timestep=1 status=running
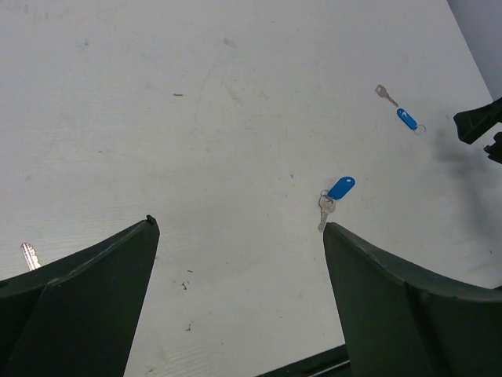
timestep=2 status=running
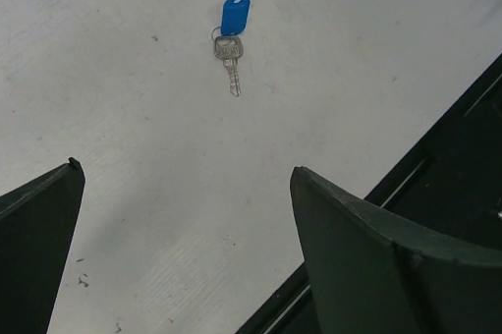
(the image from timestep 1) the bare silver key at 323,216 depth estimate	42 centimeters
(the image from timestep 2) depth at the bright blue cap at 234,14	31 centimeters
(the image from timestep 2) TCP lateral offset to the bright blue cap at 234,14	right: 3 centimeters
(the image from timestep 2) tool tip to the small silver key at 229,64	20 centimeters
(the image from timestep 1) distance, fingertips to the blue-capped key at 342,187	29 centimeters
